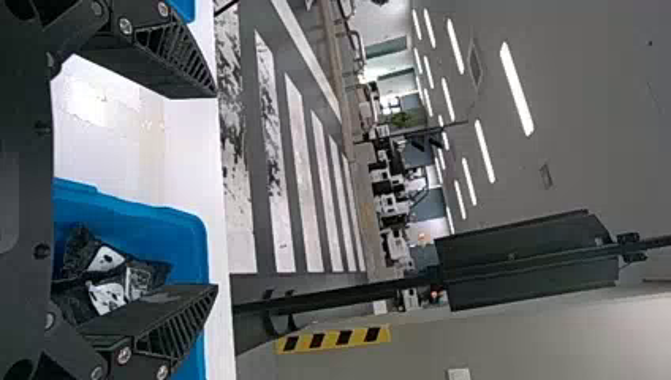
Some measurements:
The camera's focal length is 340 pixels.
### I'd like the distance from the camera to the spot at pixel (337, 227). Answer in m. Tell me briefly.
Around 4.90 metres.

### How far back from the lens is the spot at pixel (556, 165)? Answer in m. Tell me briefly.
Approximately 3.75 metres.

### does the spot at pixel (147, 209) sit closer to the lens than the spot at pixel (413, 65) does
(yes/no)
Yes

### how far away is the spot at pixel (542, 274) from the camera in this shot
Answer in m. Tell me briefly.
Close to 1.49 metres.

